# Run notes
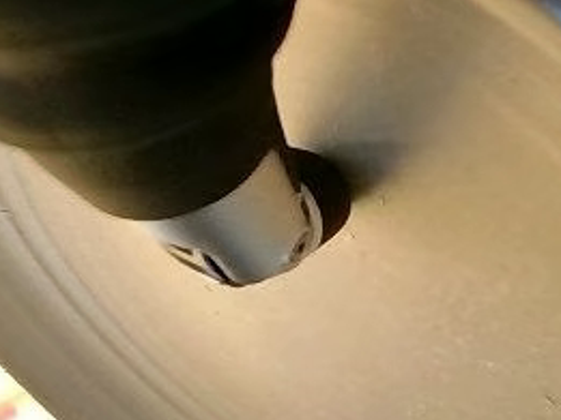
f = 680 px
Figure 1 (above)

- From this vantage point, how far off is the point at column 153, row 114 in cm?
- I'd say 6.5 centimeters.
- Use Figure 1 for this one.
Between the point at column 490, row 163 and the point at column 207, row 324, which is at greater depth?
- the point at column 207, row 324
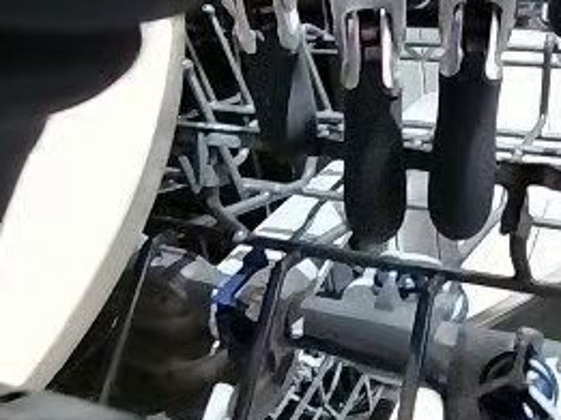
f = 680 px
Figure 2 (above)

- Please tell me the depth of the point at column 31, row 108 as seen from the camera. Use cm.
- The point at column 31, row 108 sits about 7.6 centimeters away.
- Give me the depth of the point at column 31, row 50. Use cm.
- The depth is 7.3 centimeters.
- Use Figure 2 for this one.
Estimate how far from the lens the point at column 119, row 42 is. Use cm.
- Around 8.1 centimeters.
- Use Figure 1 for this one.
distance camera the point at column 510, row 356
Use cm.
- Depth: 11.8 centimeters.
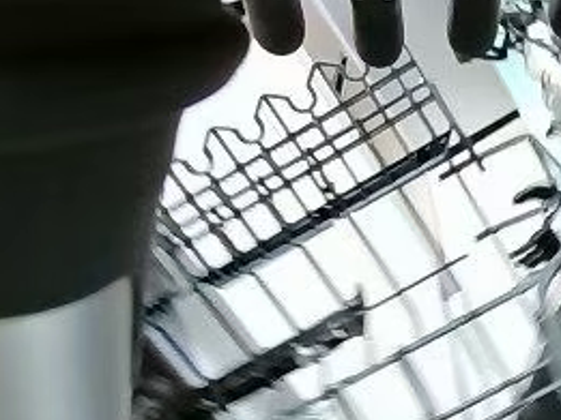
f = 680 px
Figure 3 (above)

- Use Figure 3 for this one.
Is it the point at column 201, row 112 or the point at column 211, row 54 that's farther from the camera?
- The point at column 201, row 112 sits farther back.
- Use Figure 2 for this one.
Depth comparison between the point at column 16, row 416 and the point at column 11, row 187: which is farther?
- The point at column 16, row 416 is farther.
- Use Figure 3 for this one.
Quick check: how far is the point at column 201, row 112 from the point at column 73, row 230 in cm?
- About 39.4 centimeters apart.
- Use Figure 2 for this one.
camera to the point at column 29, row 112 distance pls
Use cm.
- 7.7 centimeters, roughly.
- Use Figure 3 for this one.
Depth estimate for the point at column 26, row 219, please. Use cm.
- Maybe 7.5 centimeters.
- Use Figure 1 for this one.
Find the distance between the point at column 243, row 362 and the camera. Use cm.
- Close to 17.5 centimeters.
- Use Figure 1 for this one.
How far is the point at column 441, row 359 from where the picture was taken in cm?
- Roughly 13.0 centimeters.
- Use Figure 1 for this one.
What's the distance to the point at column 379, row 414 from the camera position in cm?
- 15.6 centimeters, roughly.
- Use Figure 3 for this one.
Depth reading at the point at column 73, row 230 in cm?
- Roughly 7.9 centimeters from the viewpoint.
